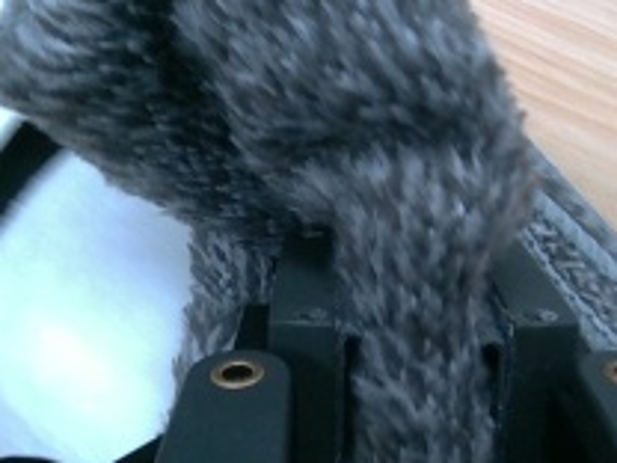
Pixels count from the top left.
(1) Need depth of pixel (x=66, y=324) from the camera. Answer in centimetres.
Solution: ~13.4 cm.
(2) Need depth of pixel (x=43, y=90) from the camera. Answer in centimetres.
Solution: ~8.6 cm.
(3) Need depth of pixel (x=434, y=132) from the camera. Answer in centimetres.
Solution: ~7.5 cm.
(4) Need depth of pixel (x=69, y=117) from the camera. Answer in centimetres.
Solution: ~8.9 cm.
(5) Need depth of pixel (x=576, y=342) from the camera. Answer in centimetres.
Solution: ~7.1 cm.
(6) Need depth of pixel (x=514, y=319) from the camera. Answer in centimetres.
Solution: ~7.1 cm.
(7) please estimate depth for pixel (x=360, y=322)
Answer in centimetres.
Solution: ~7.7 cm.
